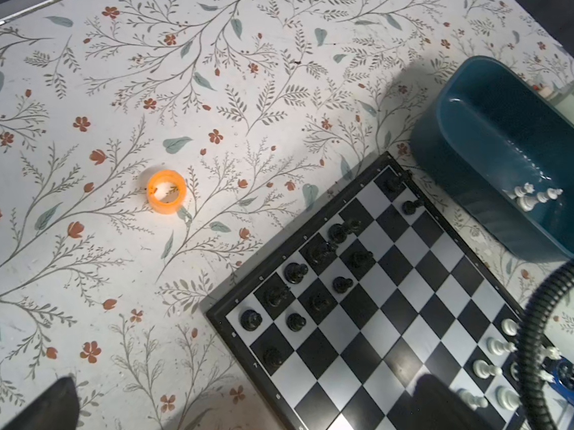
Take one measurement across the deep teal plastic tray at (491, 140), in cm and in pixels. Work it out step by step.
Actual size ≈ 17.0 cm
Opposite edges: (477, 219), (565, 120)
Apparent size = sqrt((565 - 477)^2 + (219 - 120)^2) = 132 px
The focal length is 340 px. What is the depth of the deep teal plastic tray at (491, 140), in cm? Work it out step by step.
Depth = focal length * actual size / apparent size = 340 * 17.0 / 132 = 43.8 cm
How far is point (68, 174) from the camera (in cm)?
34.1
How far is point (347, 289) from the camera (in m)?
0.347
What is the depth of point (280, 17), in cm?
46.7
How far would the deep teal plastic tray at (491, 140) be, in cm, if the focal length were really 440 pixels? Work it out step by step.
Depth = focal length * actual size / apparent size = 440 * 17.0 / 132 = 56.7 cm
